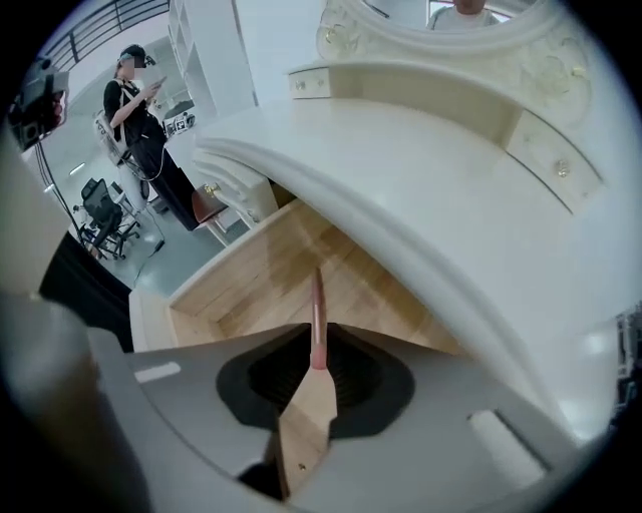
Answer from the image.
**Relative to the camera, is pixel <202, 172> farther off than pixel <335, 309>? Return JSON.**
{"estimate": true}

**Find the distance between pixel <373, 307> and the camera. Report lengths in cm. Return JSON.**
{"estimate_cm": 18.1}

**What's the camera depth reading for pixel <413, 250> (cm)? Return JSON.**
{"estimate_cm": 8.0}

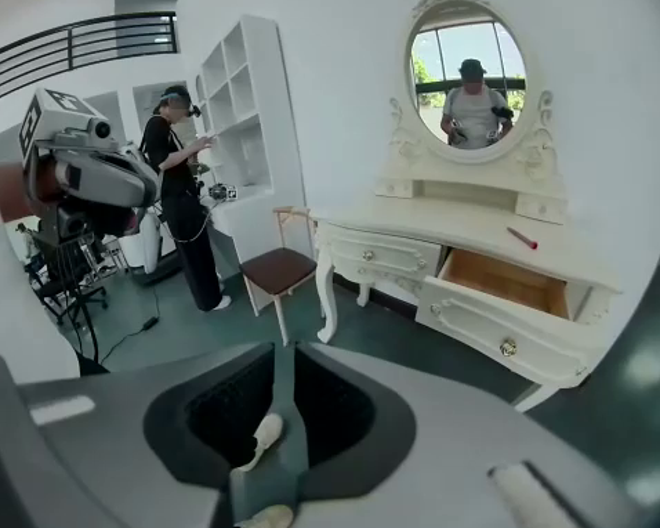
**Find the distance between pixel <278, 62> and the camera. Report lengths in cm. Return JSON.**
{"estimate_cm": 102.9}

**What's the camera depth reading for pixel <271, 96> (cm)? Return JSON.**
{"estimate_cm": 107.3}

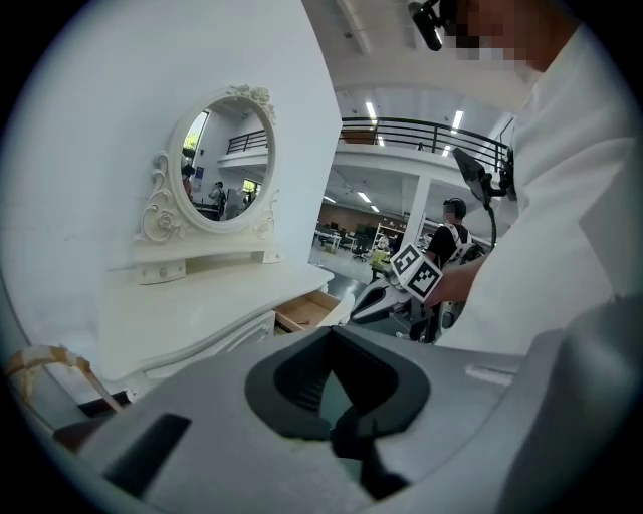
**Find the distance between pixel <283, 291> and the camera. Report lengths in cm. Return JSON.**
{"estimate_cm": 62.9}

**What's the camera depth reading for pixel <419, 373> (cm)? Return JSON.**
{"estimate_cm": 4.8}

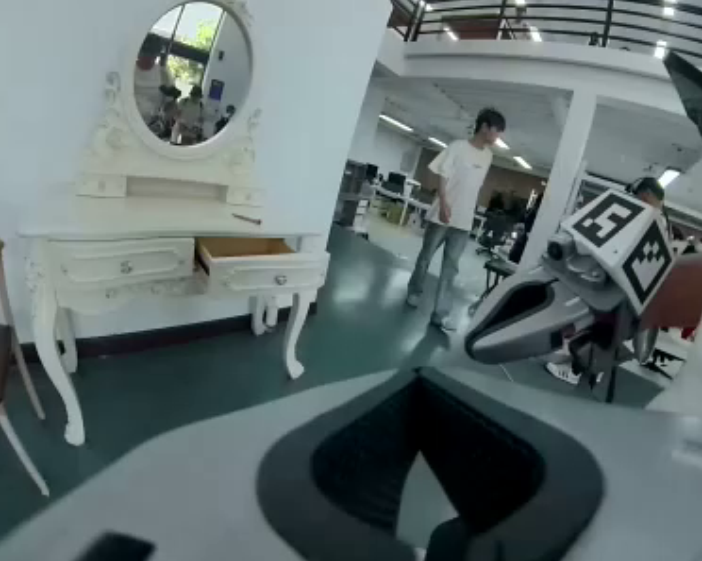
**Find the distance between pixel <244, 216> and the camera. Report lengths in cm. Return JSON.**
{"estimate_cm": 122.5}

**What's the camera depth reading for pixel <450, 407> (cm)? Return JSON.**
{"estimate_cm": 9.2}

